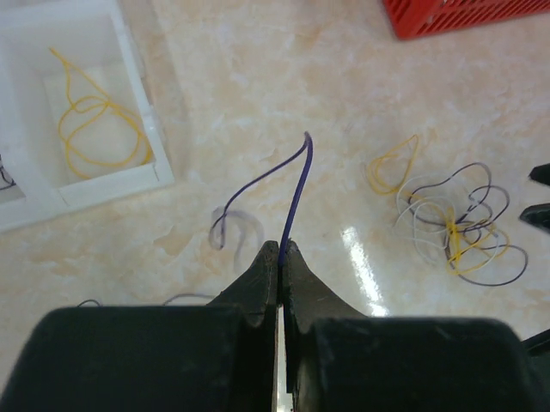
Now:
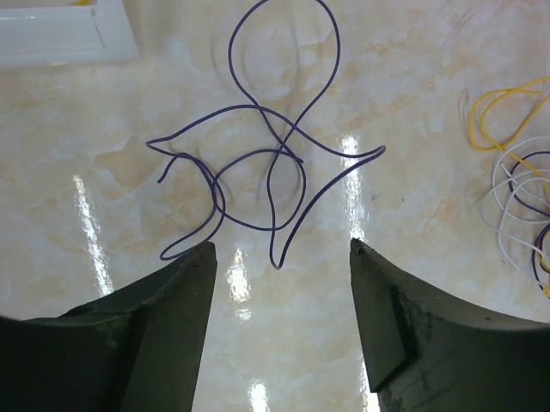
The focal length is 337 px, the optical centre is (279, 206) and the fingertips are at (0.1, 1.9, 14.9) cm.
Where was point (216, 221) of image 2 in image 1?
[229, 267]
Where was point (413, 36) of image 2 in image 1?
[322, 141]
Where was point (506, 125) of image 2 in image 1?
[395, 177]
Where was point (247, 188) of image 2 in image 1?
[243, 243]
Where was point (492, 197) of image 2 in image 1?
[402, 221]
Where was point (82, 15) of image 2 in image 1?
[148, 168]
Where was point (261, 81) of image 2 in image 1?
[241, 182]
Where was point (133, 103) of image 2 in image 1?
[172, 207]
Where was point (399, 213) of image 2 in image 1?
[343, 242]
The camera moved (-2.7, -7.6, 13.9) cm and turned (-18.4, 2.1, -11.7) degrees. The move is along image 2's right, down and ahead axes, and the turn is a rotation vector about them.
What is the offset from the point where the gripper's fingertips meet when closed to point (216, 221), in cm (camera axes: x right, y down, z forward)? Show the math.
Same point in image 1: (229, 267)
Lens distortion: small
Without the rotation = (229, 267) rotated by (18.4, -2.1, 11.7) degrees = (216, 146)
Disparity in y = 146 − 221 = -75 px
Pixels from centre = 146 − 206 = -60 px
Depth = (focal length × move down − pixels from centre × move ahead) / disparity = (337 × (-7.6) − (-60) × 13.9) / (-75) = (-2561.2 − (-834)) / (-75) = -1727.2 / (-75) = 23.0 cm
Right of the camera = (x − centre x) × depth / focal length = (216 − 279) × 23.0 / 337 = -4.3 cm
Down from the camera = (y − centre y) × depth / focal length = (221 − 206) × 23.0 / 337 = 1.0 cm
From the fingertips = (right, down, depth) − fingertips = (-4.3, 1.0, 23.0) − (0.1, 1.9, 14.9) = (-4.4, -0.9, 8.1) cm
Between the fingers? no
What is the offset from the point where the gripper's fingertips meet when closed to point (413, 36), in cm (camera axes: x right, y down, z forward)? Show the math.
Same point in image 1: (322, 141)
Lens distortion: small
Without the rotation = (322, 141) rotated by (18.4, -2.1, 11.7) degrees = (339, 29)
Disparity in x = 339 − 413 = -74 px
Pixels from centre = 339 − 279 = 60 px
Depth = (focal length × move right − pixels from centre × move ahead) / disparity = (337 × (-2.7) − 60 × 13.9) / (-74) = (-909.9 − 834) / (-74) = -1743.9 / (-74) = 23.6 cm
Right of the camera ≈ 9.5 cm
Down from the camera ≈ -12.1 cm
From the fingertips = (right, down, depth) − fingertips = (9.5, -12.1, 23.6) − (0.1, 1.9, 14.9) = (9.4, -14.0, 8.7) cm
Between the fingers? no
